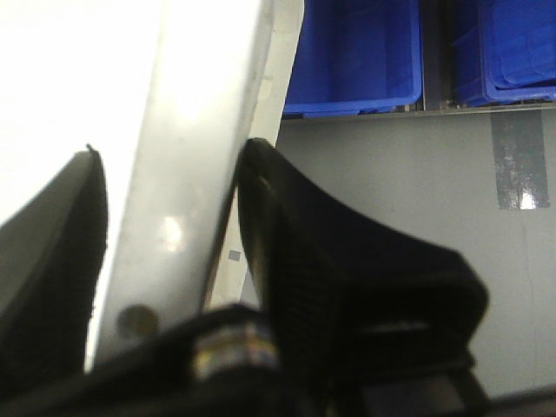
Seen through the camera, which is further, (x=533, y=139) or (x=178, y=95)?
(x=533, y=139)

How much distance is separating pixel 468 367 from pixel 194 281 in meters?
0.058

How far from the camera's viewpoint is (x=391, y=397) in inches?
2.40

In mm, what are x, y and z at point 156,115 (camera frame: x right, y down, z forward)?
(-28, -18, 100)

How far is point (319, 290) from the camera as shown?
0.068 metres

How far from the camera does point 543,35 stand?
0.646m

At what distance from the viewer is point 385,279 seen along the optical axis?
0.199 feet

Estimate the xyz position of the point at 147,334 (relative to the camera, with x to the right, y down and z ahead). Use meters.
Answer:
(-0.027, 0.029, 0.089)

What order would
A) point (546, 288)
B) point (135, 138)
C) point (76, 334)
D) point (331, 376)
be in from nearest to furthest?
point (331, 376) → point (76, 334) → point (135, 138) → point (546, 288)

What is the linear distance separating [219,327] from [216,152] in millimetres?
51

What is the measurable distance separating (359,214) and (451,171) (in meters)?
0.918

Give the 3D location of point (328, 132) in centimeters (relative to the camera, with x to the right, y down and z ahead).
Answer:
(11.5, -13.8, 95.5)

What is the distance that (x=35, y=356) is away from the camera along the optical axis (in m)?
0.070

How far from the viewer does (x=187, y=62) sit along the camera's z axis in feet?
0.330

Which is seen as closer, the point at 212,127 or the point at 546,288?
the point at 212,127

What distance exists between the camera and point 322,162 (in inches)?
35.95

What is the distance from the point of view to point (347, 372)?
0.212 ft

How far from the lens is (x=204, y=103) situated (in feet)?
0.335

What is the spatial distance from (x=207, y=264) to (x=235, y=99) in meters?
0.040

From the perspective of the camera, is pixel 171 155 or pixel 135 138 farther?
pixel 135 138

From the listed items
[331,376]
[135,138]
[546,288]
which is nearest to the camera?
[331,376]

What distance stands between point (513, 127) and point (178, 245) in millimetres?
1125
